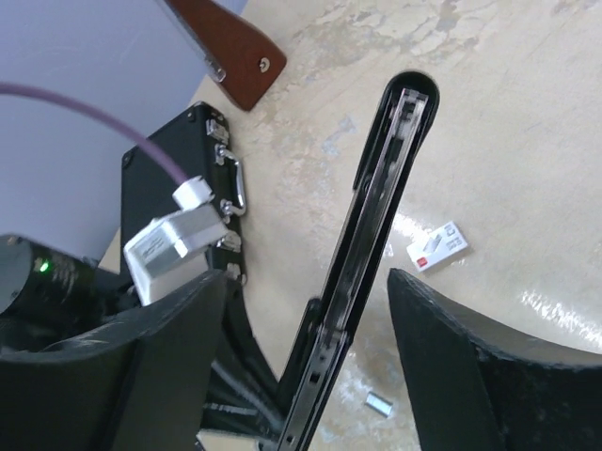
The distance from the fingertips to the stapler at pixel (381, 197) is 6.2 centimeters.
